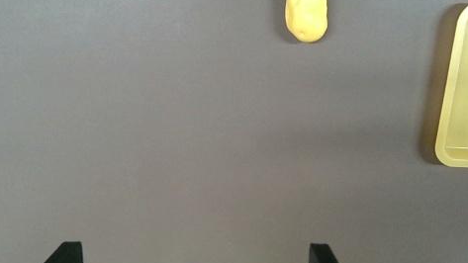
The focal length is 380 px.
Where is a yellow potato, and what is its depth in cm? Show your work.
Position in the image: (307, 0)
Endpoints: (285, 9), (327, 9)
Size in pixels = 327 - 285 = 42 px
True size ≈ 5.9 cm
Depth = focal length * true size / size in pixels = 380 * 5.9 / 42 = 53.4 cm
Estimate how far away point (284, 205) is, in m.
0.668
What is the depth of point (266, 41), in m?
0.607
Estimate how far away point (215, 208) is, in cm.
67.7
